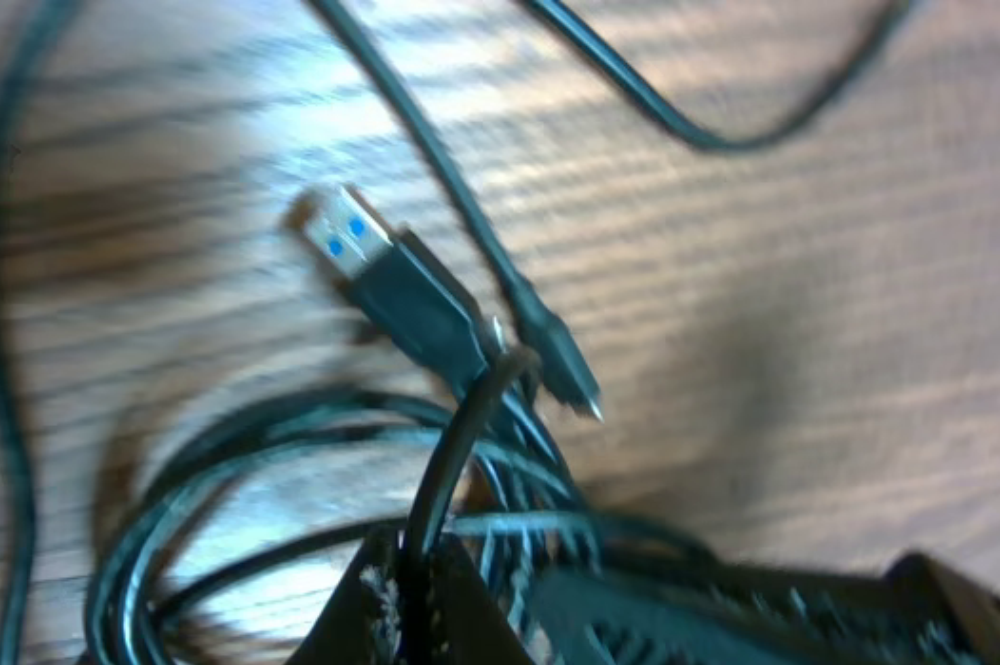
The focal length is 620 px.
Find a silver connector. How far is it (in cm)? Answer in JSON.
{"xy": [343, 227], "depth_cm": 12.9}
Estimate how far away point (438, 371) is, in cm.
13.9
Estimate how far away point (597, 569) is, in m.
0.143
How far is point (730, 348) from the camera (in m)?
0.179
